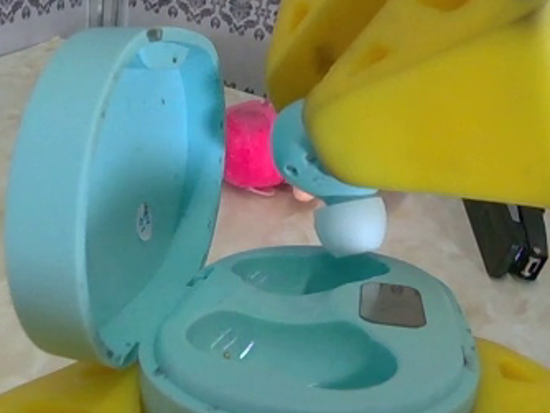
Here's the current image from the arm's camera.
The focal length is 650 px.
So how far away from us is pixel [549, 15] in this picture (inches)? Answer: 2.7 in
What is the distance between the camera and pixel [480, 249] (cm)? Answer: 50.9 cm
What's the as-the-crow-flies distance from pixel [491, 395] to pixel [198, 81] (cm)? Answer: 6.2 cm
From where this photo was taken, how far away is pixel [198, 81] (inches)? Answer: 4.0 in
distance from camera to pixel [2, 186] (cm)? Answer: 48.2 cm
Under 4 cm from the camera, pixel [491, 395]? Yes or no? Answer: no
